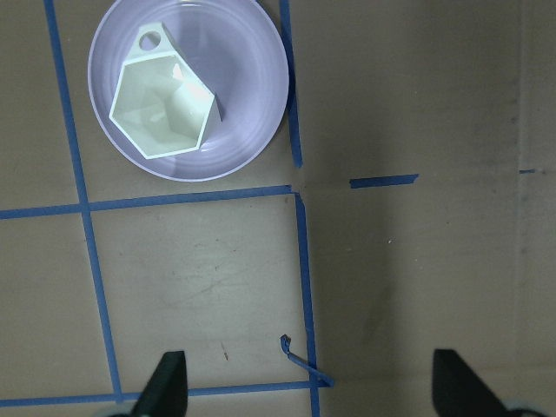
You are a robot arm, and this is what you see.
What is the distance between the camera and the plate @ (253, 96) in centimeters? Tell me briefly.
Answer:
The camera is separated from the plate @ (253, 96) by 42 centimeters.
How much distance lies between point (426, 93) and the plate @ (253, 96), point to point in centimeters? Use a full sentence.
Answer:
Measured point to point, point (426, 93) and the plate @ (253, 96) are 18 centimeters apart.
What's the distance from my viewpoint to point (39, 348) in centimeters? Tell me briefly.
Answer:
In camera coordinates, point (39, 348) has a depth of 49 centimeters.
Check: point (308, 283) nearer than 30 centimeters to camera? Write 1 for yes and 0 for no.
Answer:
0
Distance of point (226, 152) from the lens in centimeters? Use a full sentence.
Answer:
The distance between the camera and point (226, 152) comes out to 43 centimeters.
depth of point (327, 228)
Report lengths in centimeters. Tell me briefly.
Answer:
Point (327, 228) lies at roughly 45 centimeters from the camera.
